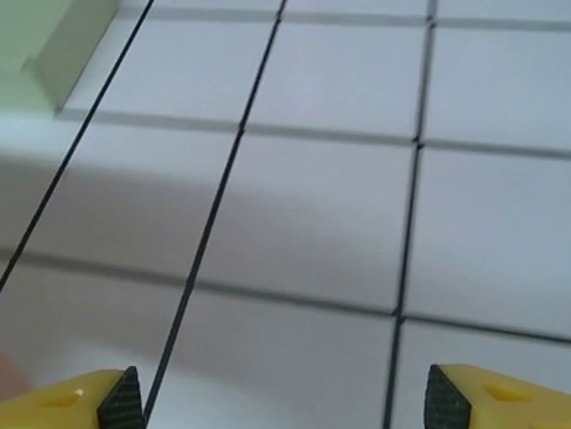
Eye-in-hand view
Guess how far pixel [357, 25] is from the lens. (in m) In camera coordinates, pixel [357, 25] has a depth of 0.371 m.
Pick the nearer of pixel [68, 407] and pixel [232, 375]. Pixel [68, 407] and pixel [232, 375] differ in depth, and the closer of them is pixel [68, 407].
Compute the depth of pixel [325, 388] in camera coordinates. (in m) The camera's distance to pixel [325, 388] comes out to 0.248 m.
